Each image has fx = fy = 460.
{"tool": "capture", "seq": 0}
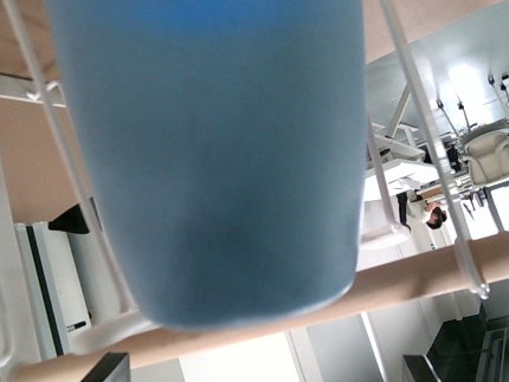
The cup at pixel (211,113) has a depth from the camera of four inches.
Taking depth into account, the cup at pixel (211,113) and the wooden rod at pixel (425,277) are three inches apart.
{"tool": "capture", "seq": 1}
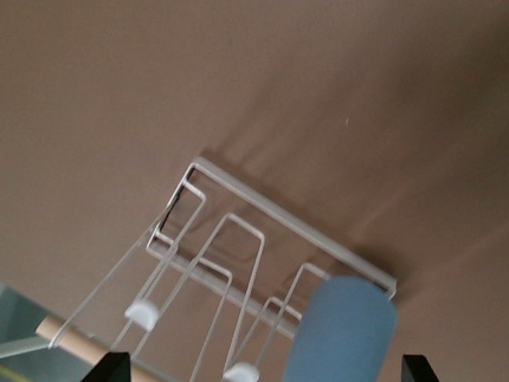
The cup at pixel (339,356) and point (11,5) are fifteen inches apart.
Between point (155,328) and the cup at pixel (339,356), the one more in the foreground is the cup at pixel (339,356).
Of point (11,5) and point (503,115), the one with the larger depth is point (11,5).
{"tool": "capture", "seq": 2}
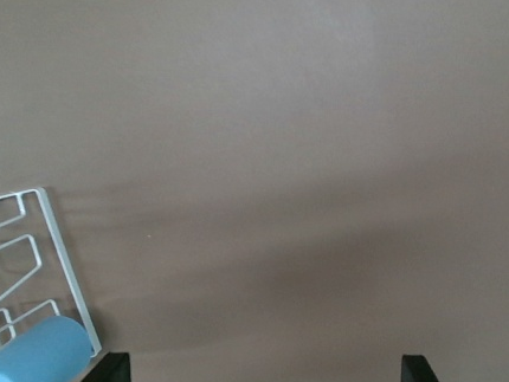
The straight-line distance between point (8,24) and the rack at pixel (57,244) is ten inches.
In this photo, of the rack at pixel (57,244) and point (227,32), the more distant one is the rack at pixel (57,244).
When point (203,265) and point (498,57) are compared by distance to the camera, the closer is point (498,57).
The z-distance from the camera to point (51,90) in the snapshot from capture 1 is seventeen inches.
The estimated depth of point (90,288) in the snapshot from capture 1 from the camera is twenty-three inches.
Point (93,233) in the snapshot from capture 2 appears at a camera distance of twenty-three inches.
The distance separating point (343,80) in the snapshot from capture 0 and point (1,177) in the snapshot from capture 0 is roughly nine inches.
